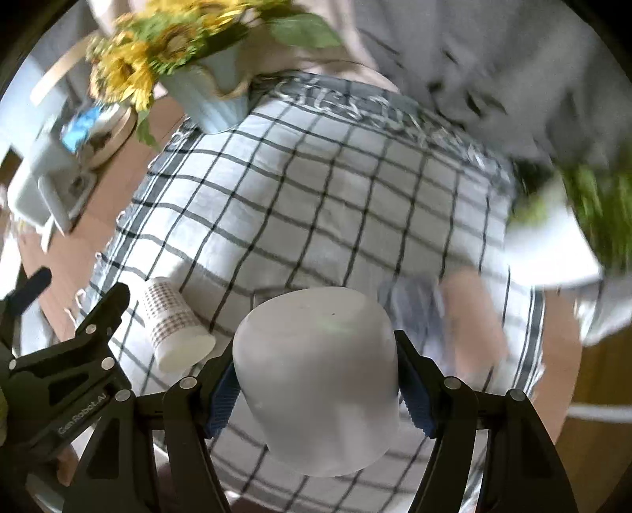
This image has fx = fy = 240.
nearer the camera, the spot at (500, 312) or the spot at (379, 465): the spot at (379, 465)
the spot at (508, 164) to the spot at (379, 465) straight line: 19 inches
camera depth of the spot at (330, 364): 3 inches
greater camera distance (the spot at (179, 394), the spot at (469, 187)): the spot at (469, 187)
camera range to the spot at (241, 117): 13 inches
